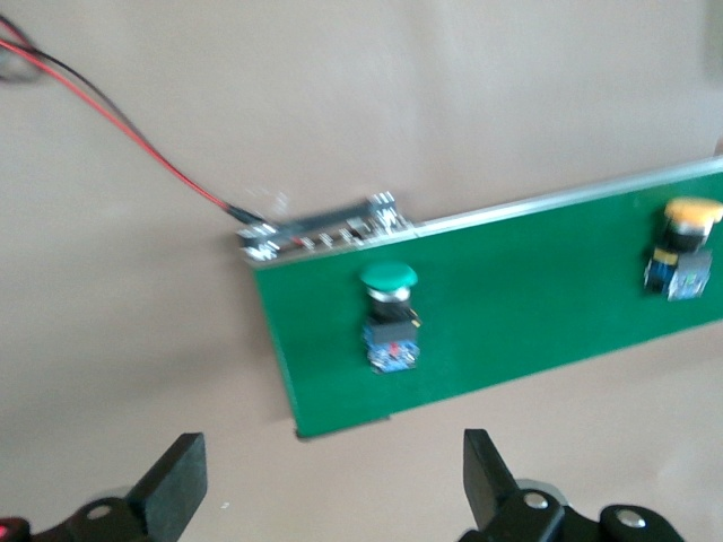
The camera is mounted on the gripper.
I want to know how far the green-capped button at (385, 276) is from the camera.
328 millimeters.
